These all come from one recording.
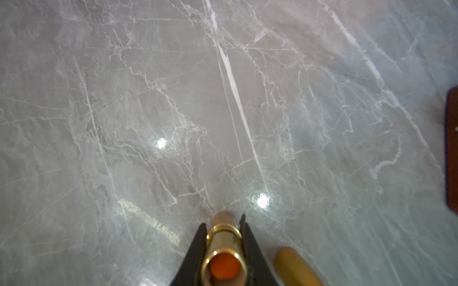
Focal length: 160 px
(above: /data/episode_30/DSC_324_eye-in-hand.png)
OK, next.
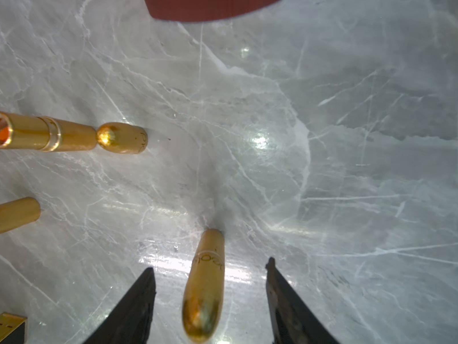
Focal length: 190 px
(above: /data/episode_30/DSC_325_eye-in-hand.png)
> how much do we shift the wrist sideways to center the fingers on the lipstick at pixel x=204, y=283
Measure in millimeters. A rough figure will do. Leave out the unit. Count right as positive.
-4
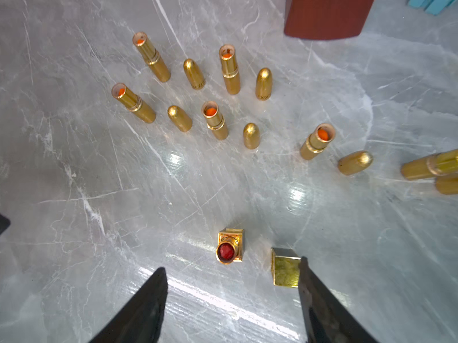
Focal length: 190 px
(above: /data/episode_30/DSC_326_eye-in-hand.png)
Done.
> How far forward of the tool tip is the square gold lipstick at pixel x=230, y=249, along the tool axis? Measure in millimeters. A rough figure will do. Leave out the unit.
53
